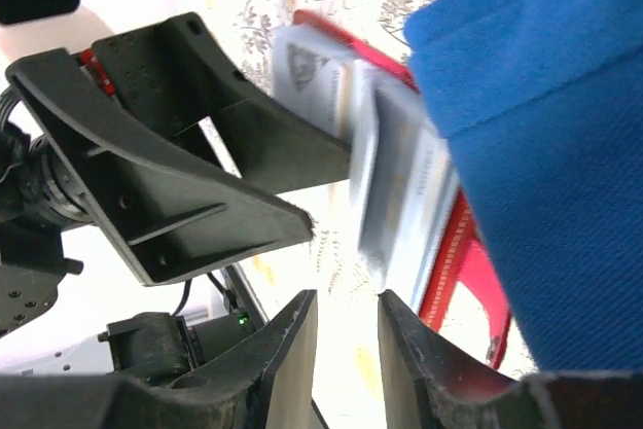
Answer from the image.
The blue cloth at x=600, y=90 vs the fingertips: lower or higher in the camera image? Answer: higher
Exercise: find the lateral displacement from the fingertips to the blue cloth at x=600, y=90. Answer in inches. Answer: right by 1.8
